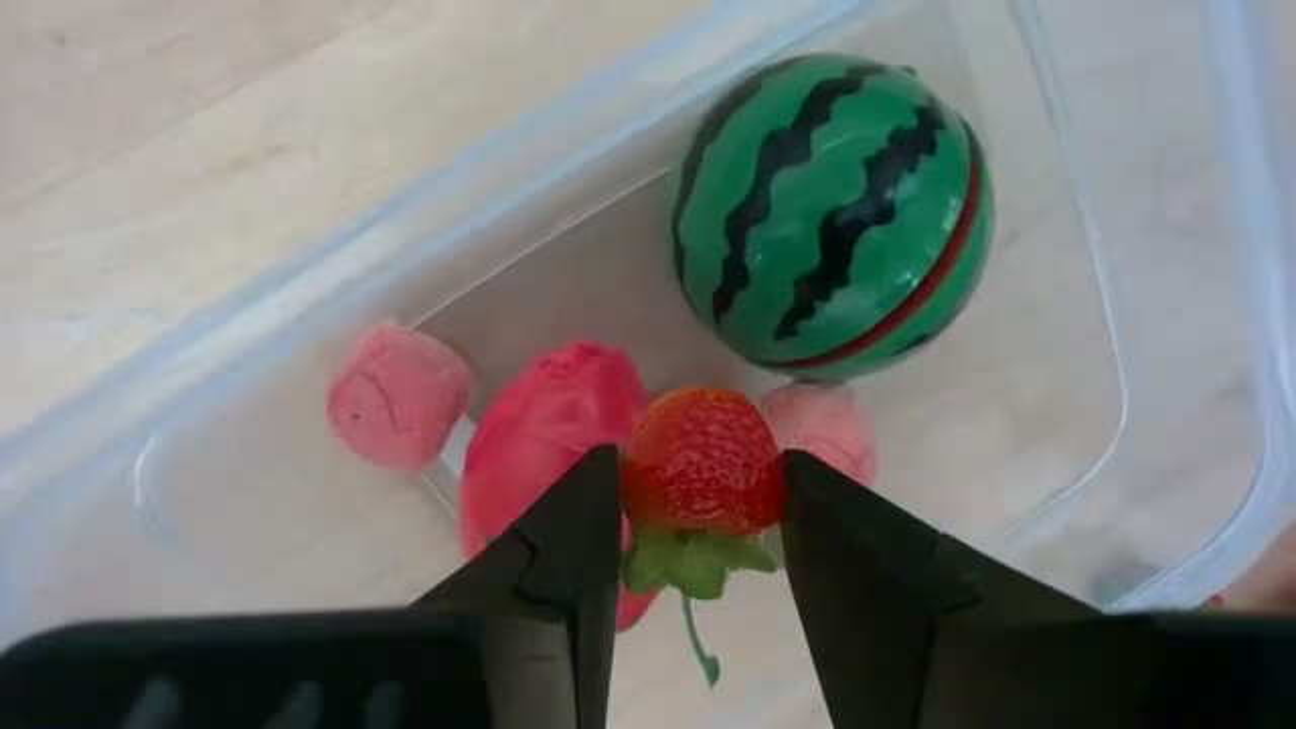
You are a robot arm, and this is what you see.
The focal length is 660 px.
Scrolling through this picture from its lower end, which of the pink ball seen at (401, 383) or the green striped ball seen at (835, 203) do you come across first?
The pink ball.
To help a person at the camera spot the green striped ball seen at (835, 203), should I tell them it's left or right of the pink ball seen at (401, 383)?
Right.
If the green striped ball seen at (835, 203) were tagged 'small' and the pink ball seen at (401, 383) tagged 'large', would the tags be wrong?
Yes.
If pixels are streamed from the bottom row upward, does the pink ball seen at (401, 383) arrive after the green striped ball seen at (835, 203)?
No.
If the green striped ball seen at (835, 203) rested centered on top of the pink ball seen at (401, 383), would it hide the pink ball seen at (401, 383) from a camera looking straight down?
Yes.
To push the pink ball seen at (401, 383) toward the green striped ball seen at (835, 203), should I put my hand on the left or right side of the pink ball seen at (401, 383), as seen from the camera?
Left.
